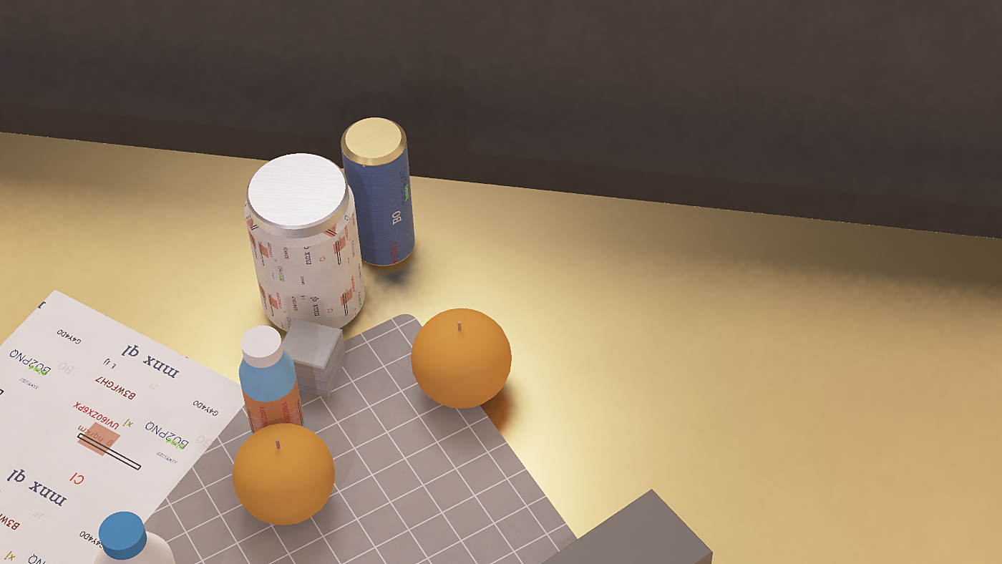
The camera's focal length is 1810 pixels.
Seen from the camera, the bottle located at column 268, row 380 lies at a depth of 1.35 m.
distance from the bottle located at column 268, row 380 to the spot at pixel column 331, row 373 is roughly 0.10 m
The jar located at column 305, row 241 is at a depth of 1.40 m.
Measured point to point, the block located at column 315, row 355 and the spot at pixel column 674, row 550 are 0.33 m apart.
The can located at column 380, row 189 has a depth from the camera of 1.46 m.
